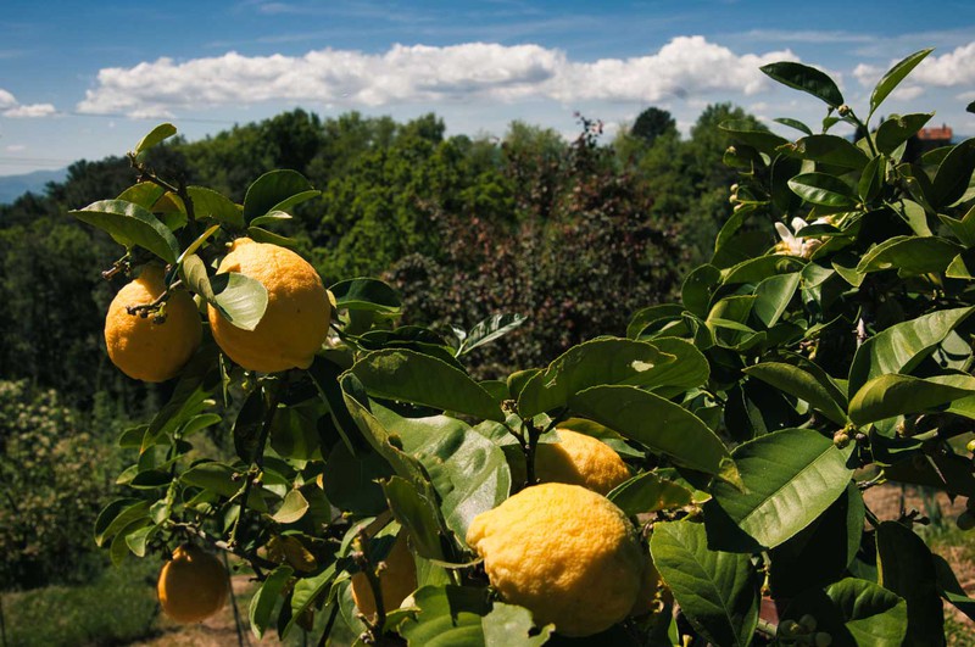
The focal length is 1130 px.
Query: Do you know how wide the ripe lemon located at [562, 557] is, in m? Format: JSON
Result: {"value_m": 0.071}
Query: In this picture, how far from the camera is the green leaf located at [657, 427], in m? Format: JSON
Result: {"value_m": 0.618}
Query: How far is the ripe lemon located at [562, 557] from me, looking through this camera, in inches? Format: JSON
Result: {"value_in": 22.7}
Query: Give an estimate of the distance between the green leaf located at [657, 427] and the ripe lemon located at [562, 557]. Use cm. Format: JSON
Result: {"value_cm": 9.3}
